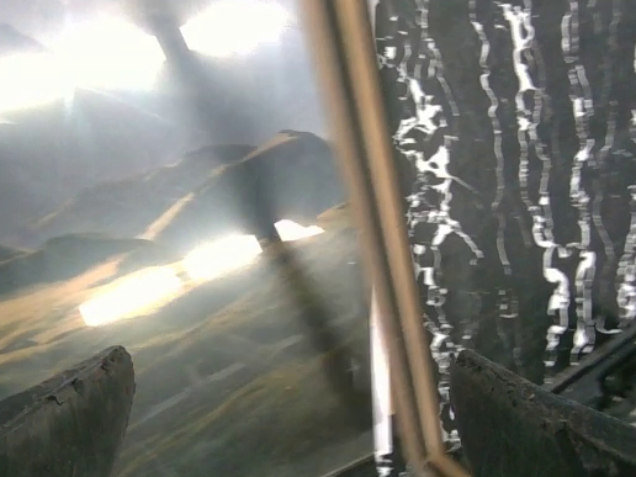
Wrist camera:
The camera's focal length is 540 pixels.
From the look of it, the pane at (x=73, y=167) is 10.2in from the camera.
The side of the gripper that the pane at (x=73, y=167) is on is the left.
